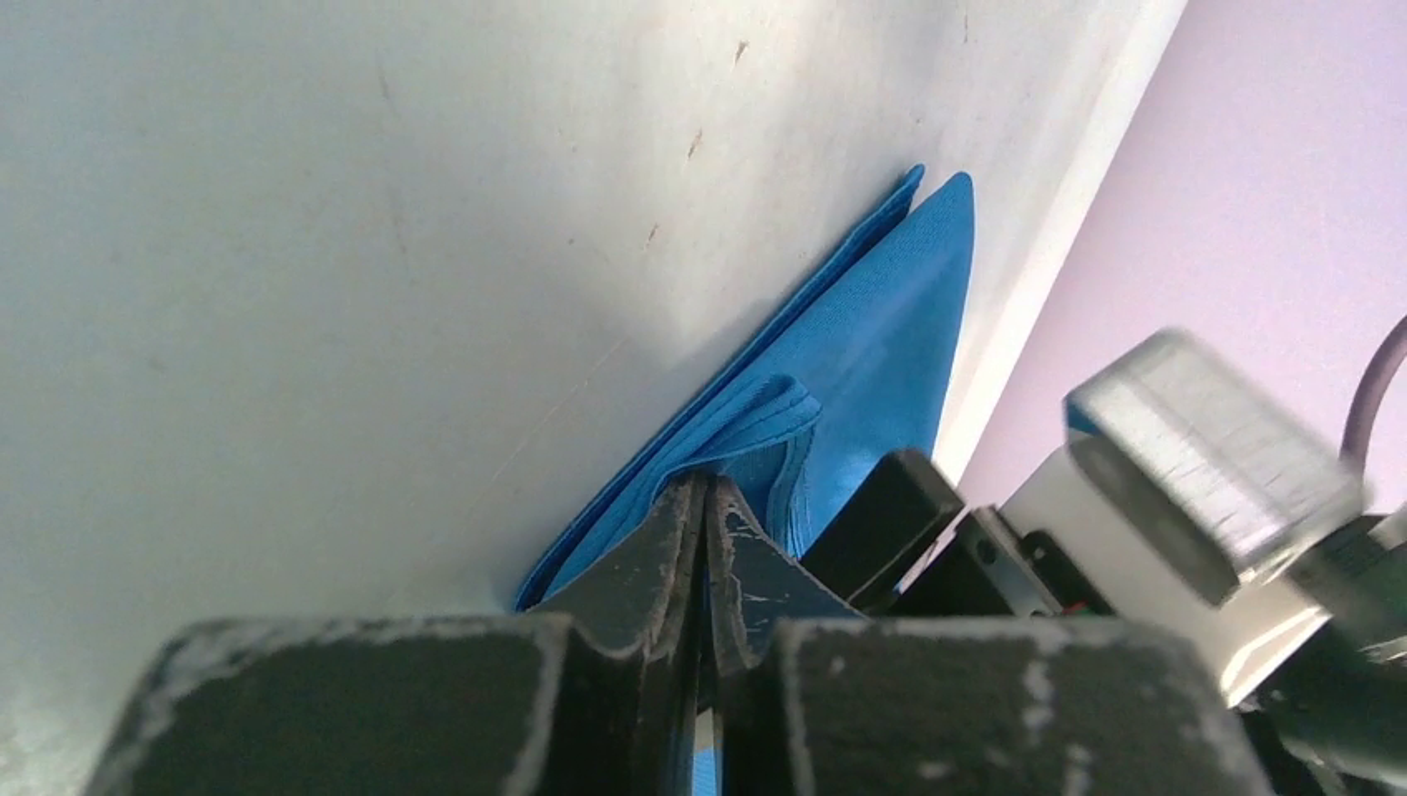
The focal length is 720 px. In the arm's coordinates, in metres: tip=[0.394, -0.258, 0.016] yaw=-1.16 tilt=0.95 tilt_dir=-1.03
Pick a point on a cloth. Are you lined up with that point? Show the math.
Cloth: pixel (793, 398)
Going straight down, the gripper lands at: (675, 472)
Offset right in the picture ~ 0.025 m
Offset up in the picture ~ 0.010 m
Picture right, in the arm's axes = (cos(yaw), sin(yaw)) = (cos(-1.16), sin(-1.16)) = (0.399, -0.917)
Picture up, in the arm's axes = (-sin(yaw), cos(yaw)) = (0.917, 0.399)
Move = offset right * picture right + offset up * picture up = 0.025 * (0.399, -0.917) + 0.010 * (0.917, 0.399) = (0.019, -0.019) m
Target = tip + move = (0.394, -0.258) + (0.019, -0.019) = (0.413, -0.277) m
Length of the move = sqrt(0.019**2 + (-0.019)**2) = 0.027 m
Lined up (within 0.02 m)? 0.027 >= 0.02, so no
